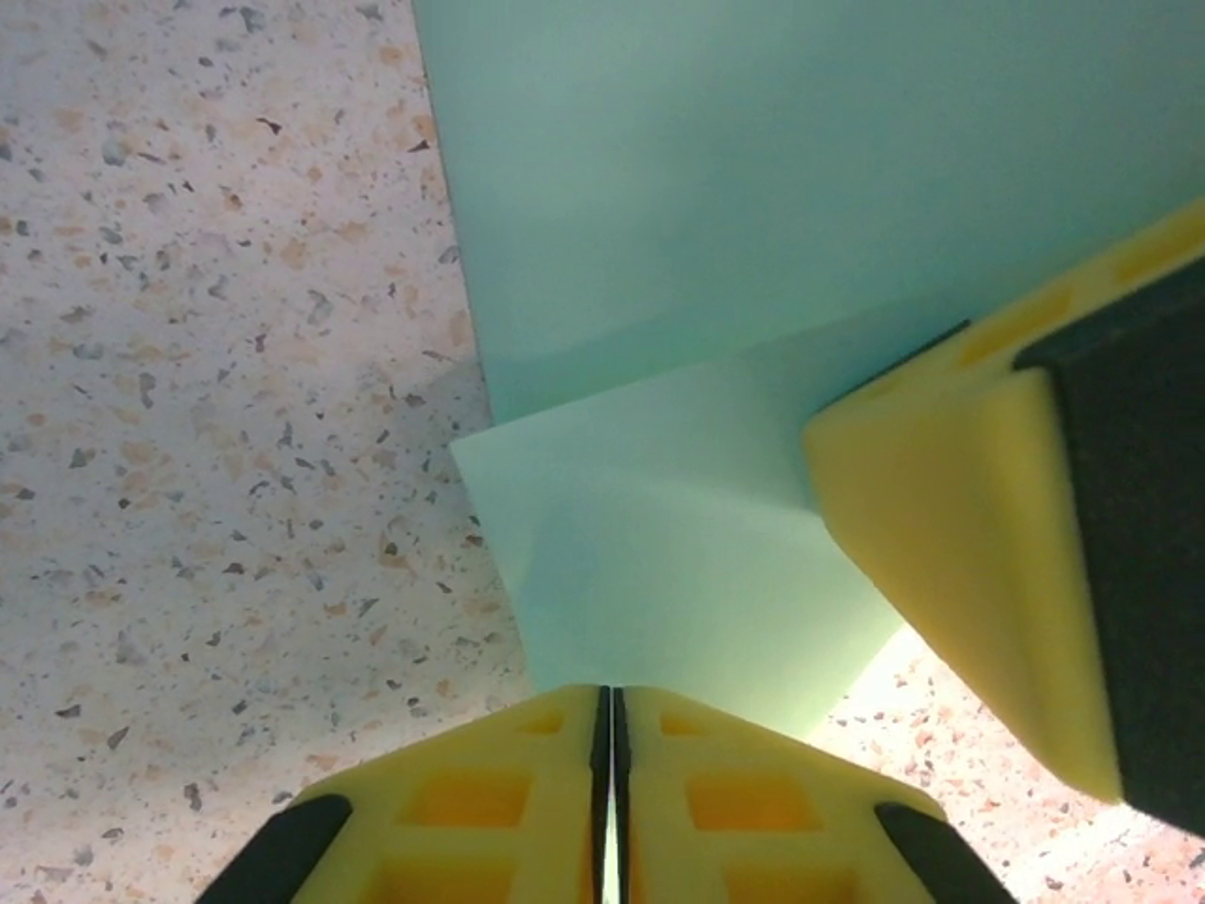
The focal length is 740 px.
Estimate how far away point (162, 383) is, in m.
0.107
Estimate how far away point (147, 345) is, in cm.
10.6
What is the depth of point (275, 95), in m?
0.108
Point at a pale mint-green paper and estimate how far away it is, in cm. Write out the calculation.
Location: (667, 556)
Endpoints: (710, 362), (819, 718)
Apparent size = √((819 − 710)² + (718 − 362)²) = 372 px
True size ≈ 6.6 cm
Depth = focal length × true size / apparent size = 740 × 6.6 / 372 = 13.1 cm
